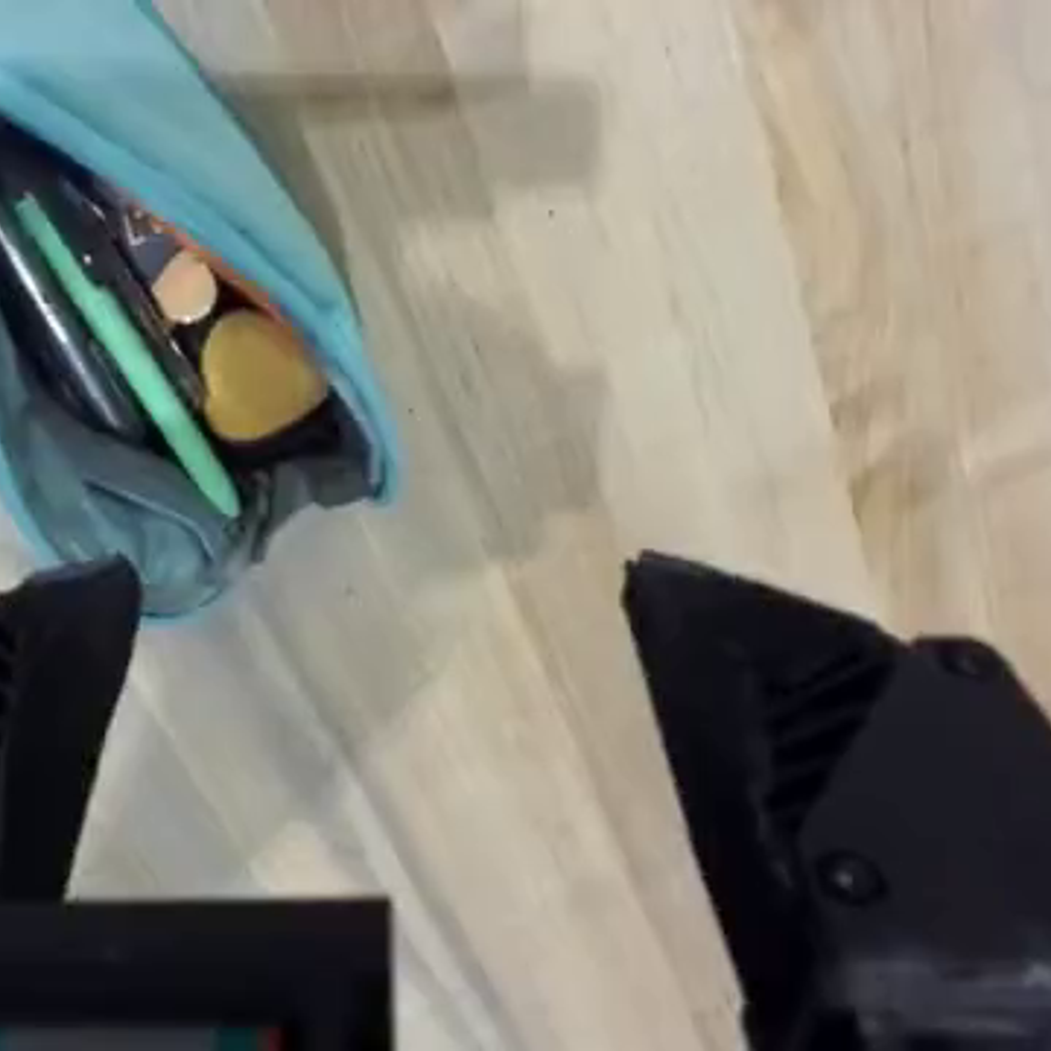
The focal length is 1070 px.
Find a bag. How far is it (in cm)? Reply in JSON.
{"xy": [74, 68], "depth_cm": 25.2}
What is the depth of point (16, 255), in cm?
30.1
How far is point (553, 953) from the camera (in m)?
0.491
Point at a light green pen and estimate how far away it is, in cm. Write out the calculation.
Pixel: (91, 296)
Endpoints: (25, 192), (235, 516)
Span in the image = √((235 - 25)² + (516 - 192)²) = 386 px
Actual span ≈ 11.2 cm
Distance from the camera = focal length × actual span / span in the image = 1070 × 11.2 / 386 = 31.0 cm
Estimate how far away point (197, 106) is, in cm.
28.3
